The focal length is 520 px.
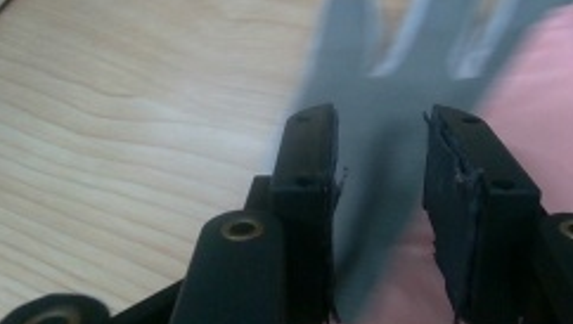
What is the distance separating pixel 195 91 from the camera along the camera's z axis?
0.669 ft

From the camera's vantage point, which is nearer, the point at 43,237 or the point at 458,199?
the point at 458,199

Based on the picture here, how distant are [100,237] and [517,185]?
14.7 cm

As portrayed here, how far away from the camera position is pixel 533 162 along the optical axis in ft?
0.426

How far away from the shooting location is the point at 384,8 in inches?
8.13

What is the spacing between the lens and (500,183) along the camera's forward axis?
0.242 feet

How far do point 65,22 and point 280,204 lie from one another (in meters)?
0.196

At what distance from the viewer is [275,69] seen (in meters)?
0.202

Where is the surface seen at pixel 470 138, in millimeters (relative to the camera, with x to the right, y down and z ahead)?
(32, -4, 87)

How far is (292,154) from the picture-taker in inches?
3.35

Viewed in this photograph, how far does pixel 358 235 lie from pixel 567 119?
6.3cm

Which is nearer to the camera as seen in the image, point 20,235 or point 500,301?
point 500,301

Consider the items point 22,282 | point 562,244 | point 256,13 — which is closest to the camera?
point 562,244

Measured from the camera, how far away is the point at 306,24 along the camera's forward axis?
21.0cm

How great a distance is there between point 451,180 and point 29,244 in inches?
6.07

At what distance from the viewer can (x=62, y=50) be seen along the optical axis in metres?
0.224

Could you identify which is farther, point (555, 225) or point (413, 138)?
point (413, 138)

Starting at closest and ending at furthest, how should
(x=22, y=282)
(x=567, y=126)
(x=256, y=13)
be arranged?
(x=567, y=126) → (x=22, y=282) → (x=256, y=13)

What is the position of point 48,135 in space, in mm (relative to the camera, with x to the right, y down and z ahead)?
(-91, -10, 205)

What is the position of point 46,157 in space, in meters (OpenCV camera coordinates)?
(-0.089, -0.002, 0.201)

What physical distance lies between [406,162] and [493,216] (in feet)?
0.213

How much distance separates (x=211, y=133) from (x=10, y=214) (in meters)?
0.076

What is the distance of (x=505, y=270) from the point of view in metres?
0.074
